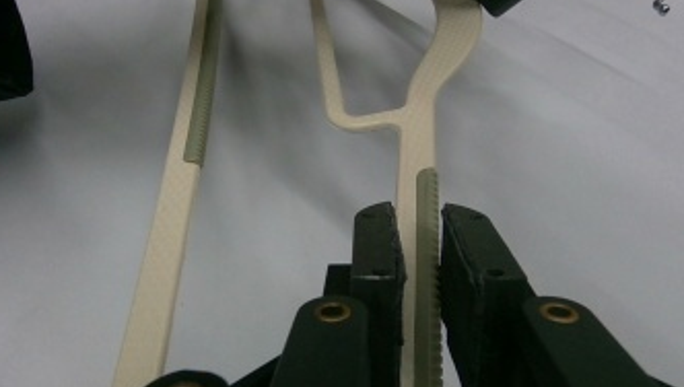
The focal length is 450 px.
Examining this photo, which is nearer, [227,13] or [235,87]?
[235,87]

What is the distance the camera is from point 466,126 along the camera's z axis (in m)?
0.206

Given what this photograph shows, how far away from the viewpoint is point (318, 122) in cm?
20.9

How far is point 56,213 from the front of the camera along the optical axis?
0.613 feet

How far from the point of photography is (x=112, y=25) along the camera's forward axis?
0.248m

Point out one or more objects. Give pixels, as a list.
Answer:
- hanger [417, 153]

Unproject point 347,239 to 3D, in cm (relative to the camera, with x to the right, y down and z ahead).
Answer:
(0.2, 1.8, 17.6)

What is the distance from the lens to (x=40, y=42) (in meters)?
0.242

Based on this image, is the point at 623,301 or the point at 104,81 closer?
the point at 623,301

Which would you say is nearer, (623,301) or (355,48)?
(623,301)

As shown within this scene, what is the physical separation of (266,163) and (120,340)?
3.42 inches

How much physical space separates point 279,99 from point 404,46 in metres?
0.073

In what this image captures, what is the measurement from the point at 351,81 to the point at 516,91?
81mm

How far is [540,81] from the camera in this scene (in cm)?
22.0

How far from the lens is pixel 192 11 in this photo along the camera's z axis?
0.833 ft

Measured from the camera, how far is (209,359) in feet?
0.503

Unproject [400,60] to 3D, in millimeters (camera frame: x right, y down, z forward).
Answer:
(31, -68, 230)

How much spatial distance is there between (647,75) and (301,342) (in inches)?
9.61
